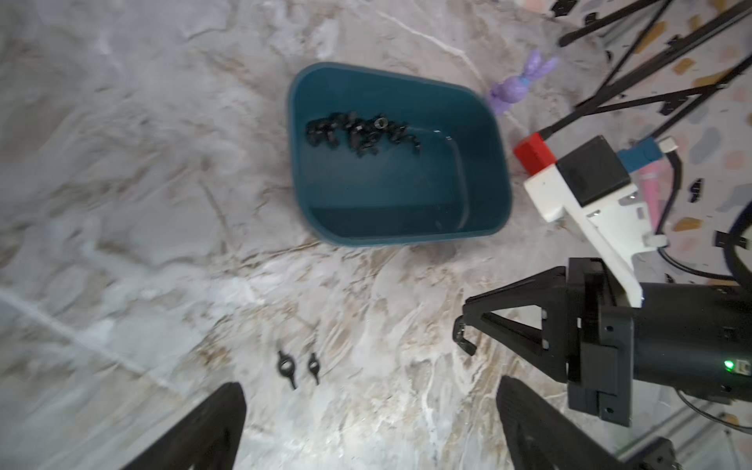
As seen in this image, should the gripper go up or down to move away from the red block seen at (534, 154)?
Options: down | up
down

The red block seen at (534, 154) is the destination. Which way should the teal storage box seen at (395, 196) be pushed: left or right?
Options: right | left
right

